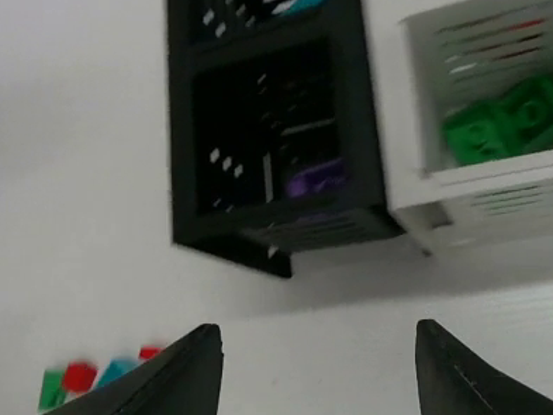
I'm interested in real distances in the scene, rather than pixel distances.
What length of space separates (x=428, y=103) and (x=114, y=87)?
1.018 feet

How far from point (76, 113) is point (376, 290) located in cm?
31.8

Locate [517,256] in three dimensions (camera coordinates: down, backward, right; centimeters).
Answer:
(2.9, -32.2, 14.6)

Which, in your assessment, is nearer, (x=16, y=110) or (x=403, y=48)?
(x=403, y=48)

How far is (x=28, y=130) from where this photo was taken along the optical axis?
1.771ft

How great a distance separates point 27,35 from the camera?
22.59 inches

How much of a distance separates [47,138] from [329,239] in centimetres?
31.5

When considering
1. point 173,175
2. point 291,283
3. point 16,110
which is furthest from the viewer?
point 16,110

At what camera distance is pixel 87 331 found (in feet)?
1.484

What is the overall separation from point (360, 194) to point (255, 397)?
7.86 inches

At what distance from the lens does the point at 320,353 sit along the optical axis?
362mm

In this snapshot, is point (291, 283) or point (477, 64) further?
point (291, 283)

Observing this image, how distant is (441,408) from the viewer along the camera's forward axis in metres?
0.105

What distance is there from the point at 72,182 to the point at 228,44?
265 mm

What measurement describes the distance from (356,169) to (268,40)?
0.083m

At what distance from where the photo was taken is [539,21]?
0.252m

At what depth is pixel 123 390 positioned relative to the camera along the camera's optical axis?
9.7cm

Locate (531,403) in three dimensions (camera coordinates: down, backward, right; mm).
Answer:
(31, -83, 41)

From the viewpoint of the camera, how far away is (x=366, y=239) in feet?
1.134

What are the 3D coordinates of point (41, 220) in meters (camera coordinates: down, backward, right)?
(0.012, -0.504, -0.202)

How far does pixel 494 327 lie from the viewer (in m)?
0.318

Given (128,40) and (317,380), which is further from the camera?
(128,40)

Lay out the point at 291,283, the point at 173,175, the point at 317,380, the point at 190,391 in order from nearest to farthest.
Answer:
the point at 190,391 → the point at 173,175 → the point at 317,380 → the point at 291,283
